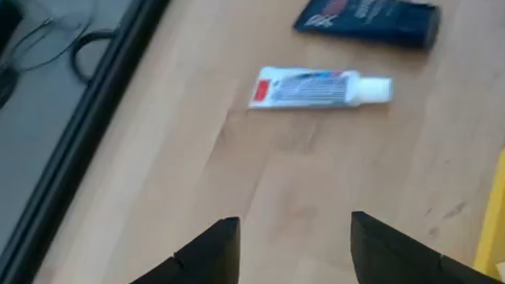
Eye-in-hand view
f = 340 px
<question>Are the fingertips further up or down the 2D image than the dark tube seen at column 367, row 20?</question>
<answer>Down.</answer>
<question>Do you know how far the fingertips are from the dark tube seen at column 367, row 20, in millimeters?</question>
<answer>186 mm.</answer>
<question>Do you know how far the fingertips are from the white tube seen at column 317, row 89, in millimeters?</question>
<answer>148 mm.</answer>
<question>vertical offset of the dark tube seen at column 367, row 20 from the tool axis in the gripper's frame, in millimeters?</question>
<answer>Up 71 mm.</answer>
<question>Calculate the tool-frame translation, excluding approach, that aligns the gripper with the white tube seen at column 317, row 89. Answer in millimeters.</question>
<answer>Right 28 mm, up 25 mm.</answer>
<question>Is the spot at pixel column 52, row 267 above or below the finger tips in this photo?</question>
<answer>Below.</answer>
